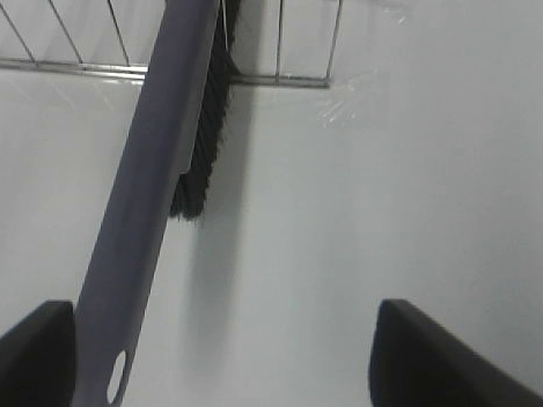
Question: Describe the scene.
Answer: A long grey brush with dark bristles lies on a plain, pale grey surface, its handle pointing toward the camera. Part of a white wire rack or basket shows along the top edge, with some clear, shiny film or tape near it. Two dark, rounded gripper fingers show at the bottom corners.

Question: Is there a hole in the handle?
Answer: Yes, there is an oval hole near the end of the handle.

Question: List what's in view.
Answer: A grey brush with dark bristles, part of a white wire rack, some clear shiny film or tape, a pale surface and two dark gripper fingers.

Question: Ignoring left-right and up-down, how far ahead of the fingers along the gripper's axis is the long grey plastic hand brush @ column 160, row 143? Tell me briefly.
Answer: Something like 7.0 inches.

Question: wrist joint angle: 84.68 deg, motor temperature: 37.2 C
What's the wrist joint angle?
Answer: 84.68 deg

